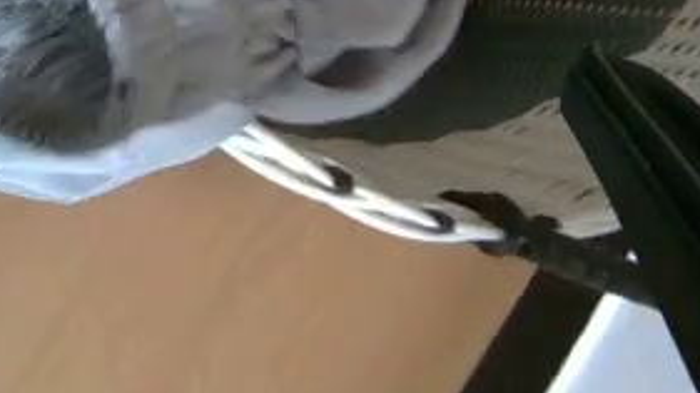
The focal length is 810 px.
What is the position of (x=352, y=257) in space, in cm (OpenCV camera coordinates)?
(0.0, 6.1, 85.3)

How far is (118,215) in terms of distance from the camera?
0.715m

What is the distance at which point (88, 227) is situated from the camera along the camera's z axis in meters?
0.705

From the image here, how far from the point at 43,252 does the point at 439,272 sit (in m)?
0.428

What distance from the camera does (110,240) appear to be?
71.8 cm

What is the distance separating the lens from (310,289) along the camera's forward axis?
84.4 centimetres

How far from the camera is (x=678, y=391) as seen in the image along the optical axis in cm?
84.0

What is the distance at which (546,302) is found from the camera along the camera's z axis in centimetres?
97.1

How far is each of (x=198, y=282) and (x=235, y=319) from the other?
0.202ft

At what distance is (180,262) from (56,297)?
0.392ft

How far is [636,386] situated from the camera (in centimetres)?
87.4

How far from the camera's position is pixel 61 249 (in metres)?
0.696

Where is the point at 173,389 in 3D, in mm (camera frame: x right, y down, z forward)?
(-175, 189, 799)

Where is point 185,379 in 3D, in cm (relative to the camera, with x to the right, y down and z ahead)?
(-16.4, 18.1, 80.5)

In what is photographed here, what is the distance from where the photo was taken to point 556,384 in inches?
36.49
